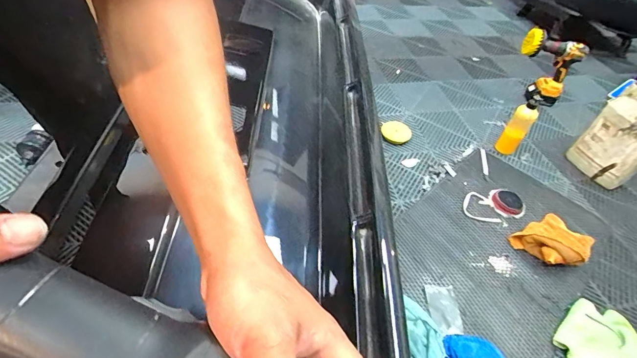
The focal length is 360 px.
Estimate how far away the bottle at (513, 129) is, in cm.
131.5
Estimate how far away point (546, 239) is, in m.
0.891
